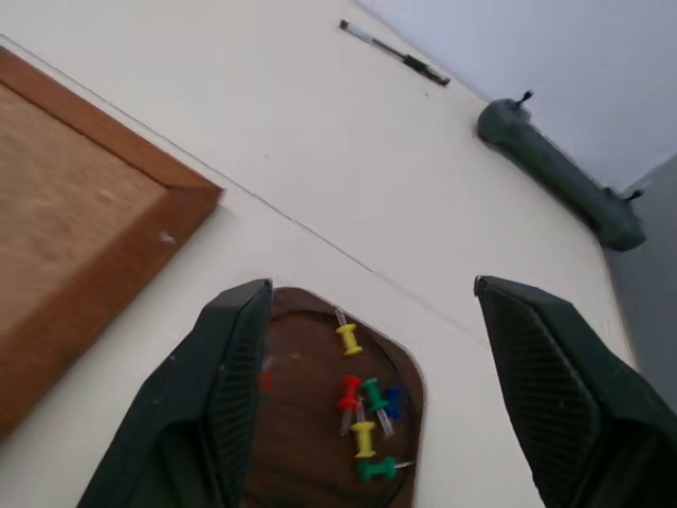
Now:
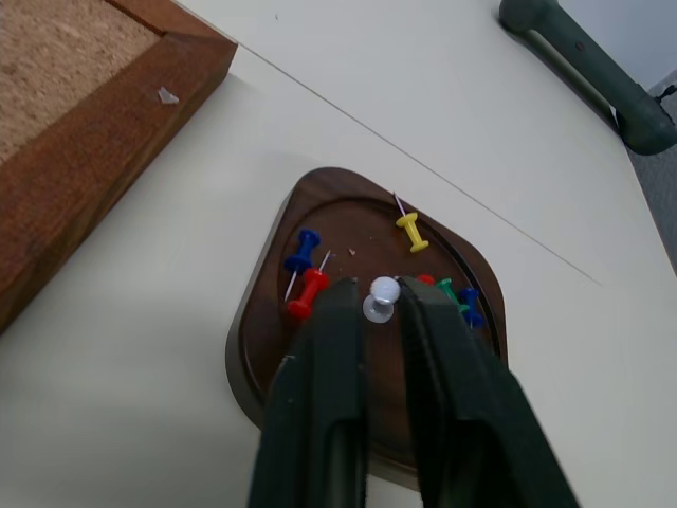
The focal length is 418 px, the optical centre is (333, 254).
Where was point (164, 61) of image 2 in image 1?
[167, 210]
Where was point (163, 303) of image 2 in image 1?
hidden
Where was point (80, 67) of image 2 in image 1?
[109, 219]
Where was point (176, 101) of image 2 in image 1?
[171, 239]
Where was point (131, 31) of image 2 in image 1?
[147, 188]
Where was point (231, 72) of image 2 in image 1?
[222, 205]
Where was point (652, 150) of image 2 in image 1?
[625, 247]
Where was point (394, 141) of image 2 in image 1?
[353, 254]
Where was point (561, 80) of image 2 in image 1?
[536, 184]
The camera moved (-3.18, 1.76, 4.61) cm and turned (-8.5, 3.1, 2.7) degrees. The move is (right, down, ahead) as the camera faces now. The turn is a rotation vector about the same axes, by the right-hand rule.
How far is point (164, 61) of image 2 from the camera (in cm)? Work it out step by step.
Same point in image 1: (167, 210)
Lens distortion: small
Corrected for the turn = (167, 210) rotated by (8.5, -3.1, -2.7) degrees = (132, 153)
Shift in y = 153 - 61 = 92 px
Pixels from centre = 153 - 254 = -101 px
Depth = (focal length · move down - pixels from centre · move ahead) / shift = (418 · 1.76 - (-101) · 4.61) / 92 = (735.68 - (-465.61)) / 92 = 1201.29 / 92 = 13.1 cm
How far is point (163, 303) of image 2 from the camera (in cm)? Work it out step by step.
Same point in image 1: hidden, so can't triangulate
Depth by eye ≈ 10.4 cm
